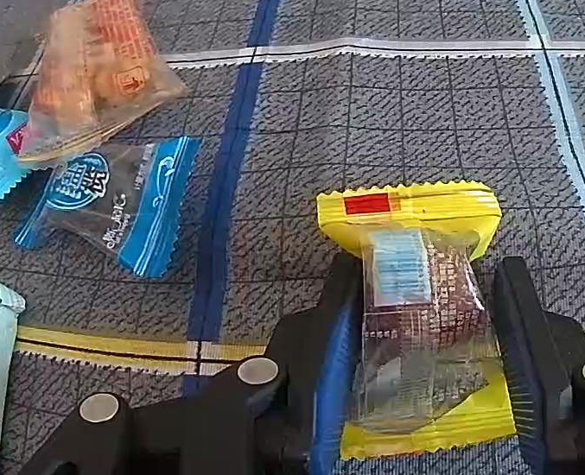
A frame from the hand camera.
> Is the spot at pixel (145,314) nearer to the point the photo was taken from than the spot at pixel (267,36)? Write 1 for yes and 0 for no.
1
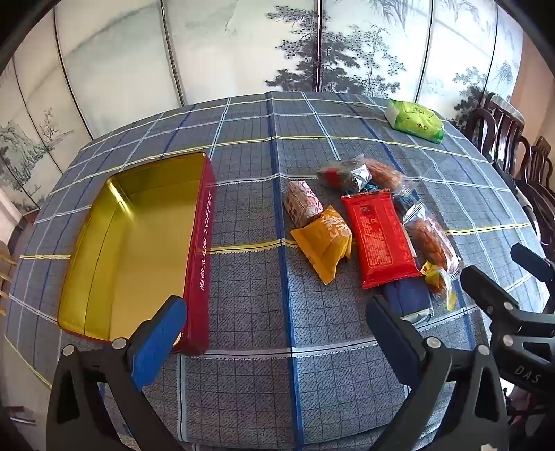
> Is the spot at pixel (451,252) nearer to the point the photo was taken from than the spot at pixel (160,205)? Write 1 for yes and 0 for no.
1
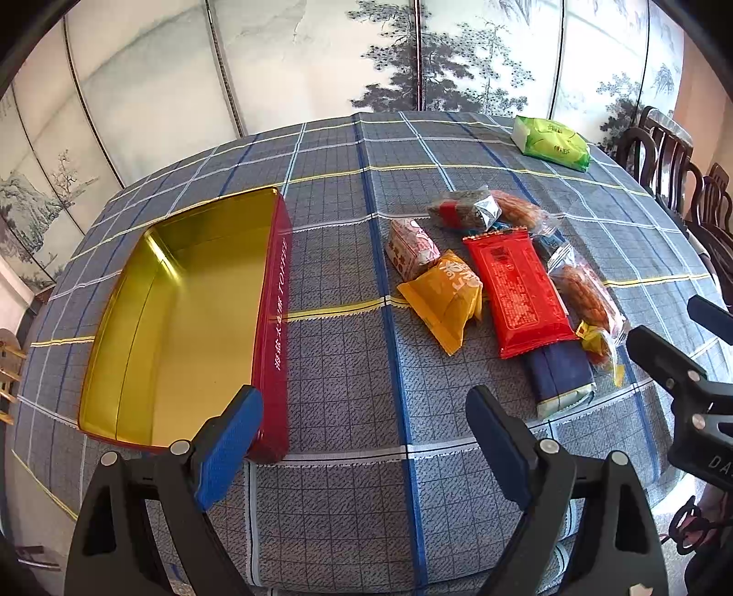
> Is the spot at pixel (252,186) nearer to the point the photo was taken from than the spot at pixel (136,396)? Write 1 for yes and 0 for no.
0
